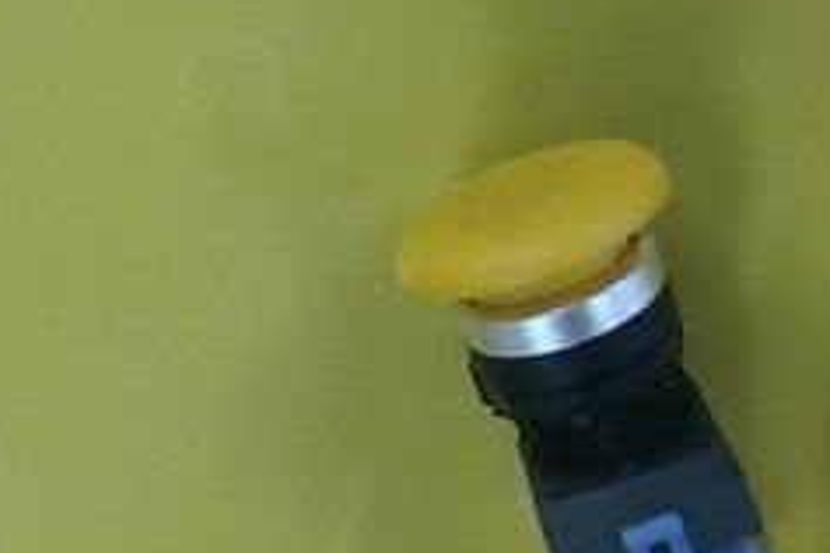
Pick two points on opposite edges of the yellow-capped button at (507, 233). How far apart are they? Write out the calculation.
Actual span ≈ 3.8 cm
Opposite edges: (397, 265), (670, 187)
Apparent span = √((670 − 397)² + (265 − 187)²) = 284 px
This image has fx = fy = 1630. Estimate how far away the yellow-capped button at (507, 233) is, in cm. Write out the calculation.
Depth = focal length × actual span / apparent span = 1630 × 3.8 / 284 = 21.8 cm
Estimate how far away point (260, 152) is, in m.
0.244
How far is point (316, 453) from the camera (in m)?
0.256
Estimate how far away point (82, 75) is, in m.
0.240
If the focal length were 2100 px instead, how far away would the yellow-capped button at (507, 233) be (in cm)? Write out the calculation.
Depth = focal length × actual span / apparent span = 2100 × 3.8 / 284 = 28.1 cm
